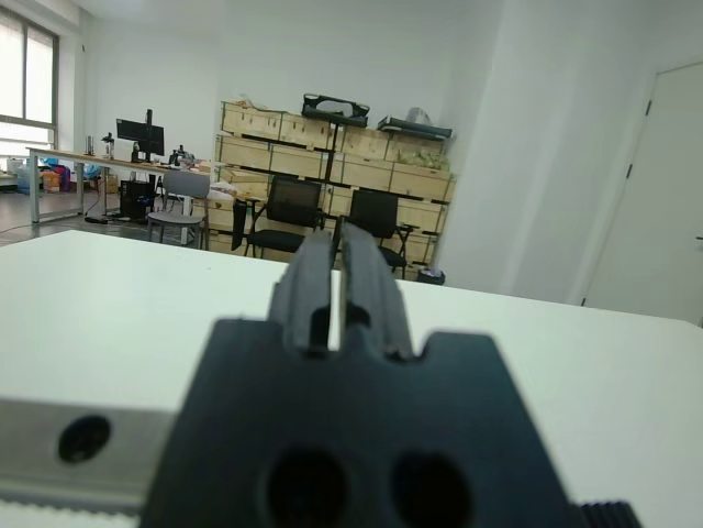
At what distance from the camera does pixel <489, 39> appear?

258.7cm

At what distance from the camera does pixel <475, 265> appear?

290.2cm

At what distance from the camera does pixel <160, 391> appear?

26.1cm

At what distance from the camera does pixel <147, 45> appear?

341.4cm

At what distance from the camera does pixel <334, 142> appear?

269.8cm

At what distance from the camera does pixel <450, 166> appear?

291.0cm

